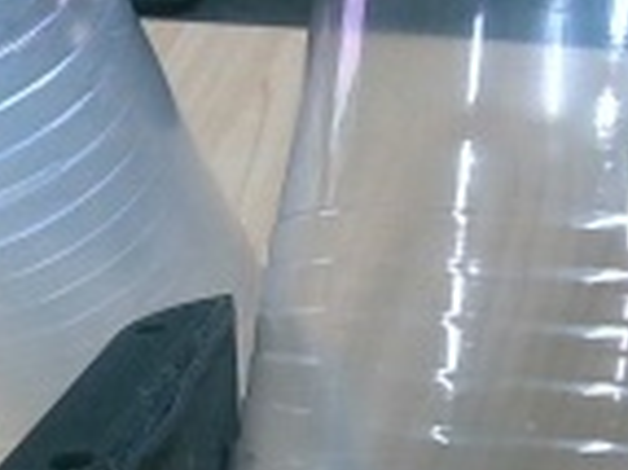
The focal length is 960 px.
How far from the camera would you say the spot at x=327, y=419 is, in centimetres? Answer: around 8.3 centimetres
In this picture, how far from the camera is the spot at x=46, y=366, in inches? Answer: around 5.2 inches
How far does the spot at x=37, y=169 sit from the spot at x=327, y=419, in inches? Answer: around 2.1 inches
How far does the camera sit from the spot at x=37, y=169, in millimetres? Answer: around 116 millimetres
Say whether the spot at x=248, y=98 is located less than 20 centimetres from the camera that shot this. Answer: no
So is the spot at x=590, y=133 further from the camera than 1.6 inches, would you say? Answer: yes
